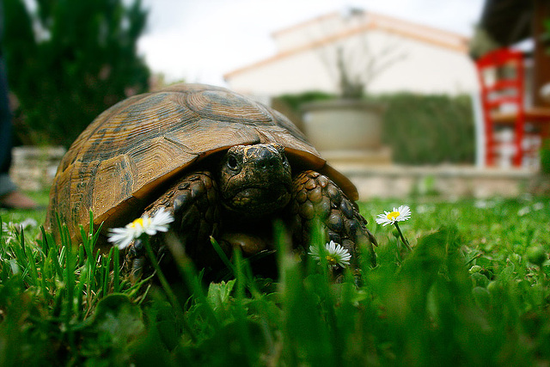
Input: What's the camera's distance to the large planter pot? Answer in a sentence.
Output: The camera is 4.65 metres from the large planter pot.
